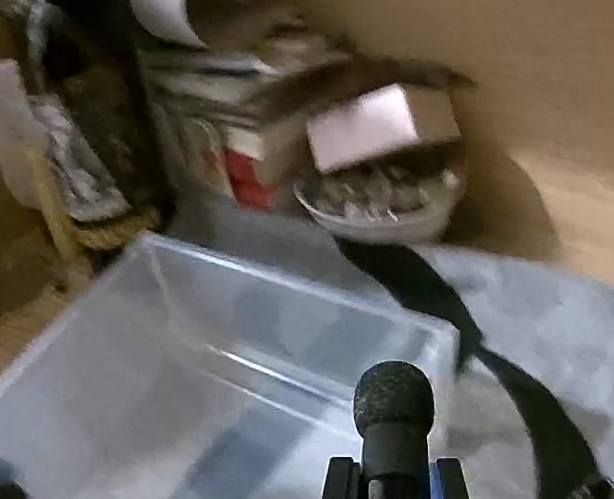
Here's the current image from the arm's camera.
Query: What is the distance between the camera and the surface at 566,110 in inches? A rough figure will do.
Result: That's 13 in.
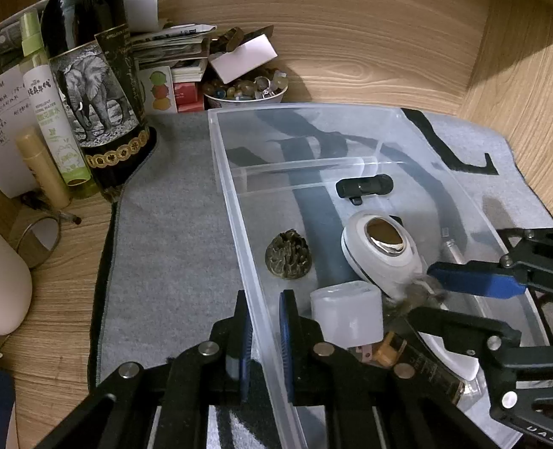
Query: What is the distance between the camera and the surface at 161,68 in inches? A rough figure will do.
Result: That's 8 in.
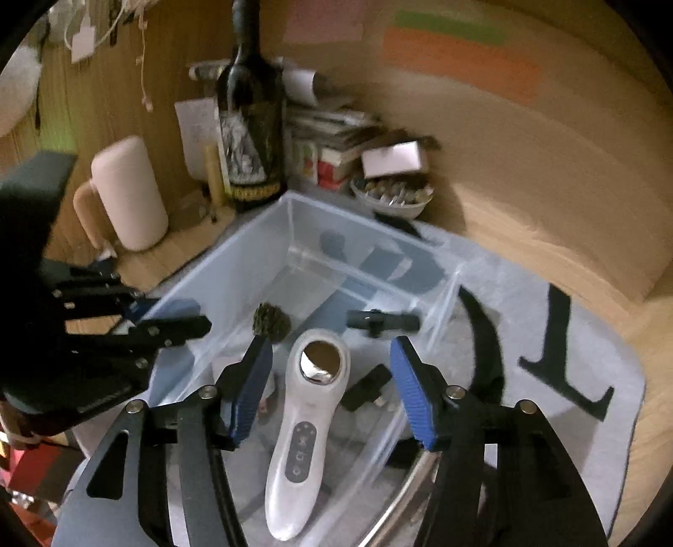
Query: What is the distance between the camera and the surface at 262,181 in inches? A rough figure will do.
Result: That's 11 in.
